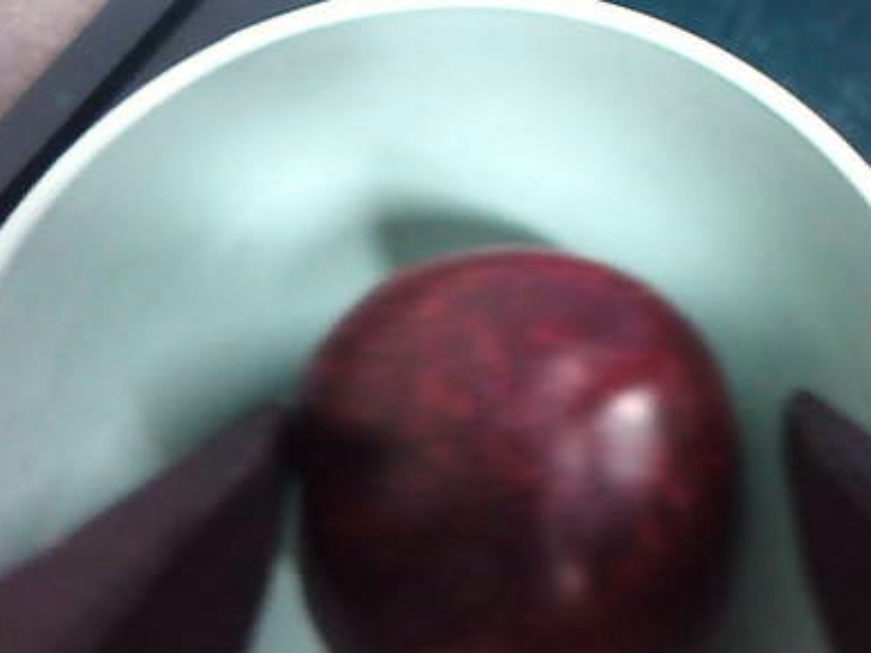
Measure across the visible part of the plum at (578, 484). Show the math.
Physical size ≈ 4.9 cm
Edge pixels: (299, 484), (741, 484)
Size in pixels = 741 − 299 = 442 px
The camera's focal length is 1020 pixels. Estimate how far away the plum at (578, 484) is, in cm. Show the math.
Depth = focal length × physical size ÷ size in pixels = 1020 × 4.9 ÷ 442 = 11.3 cm
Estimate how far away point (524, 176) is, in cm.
15.8
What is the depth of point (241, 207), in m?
0.146
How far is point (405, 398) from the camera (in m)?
0.111
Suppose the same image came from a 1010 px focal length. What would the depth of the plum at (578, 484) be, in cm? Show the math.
Depth = focal length × physical size ÷ size in pixels = 1010 × 4.9 ÷ 442 = 11.2 cm
